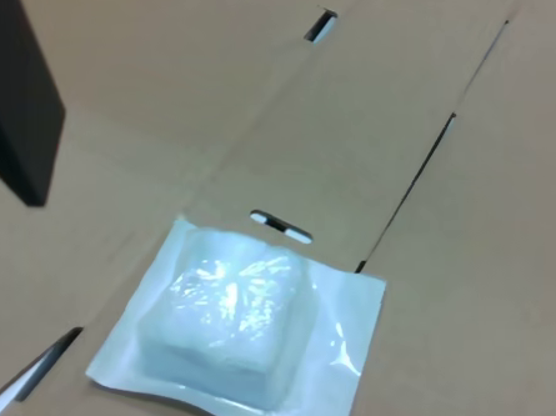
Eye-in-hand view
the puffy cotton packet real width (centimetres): 5.9
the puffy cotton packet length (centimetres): 8.7
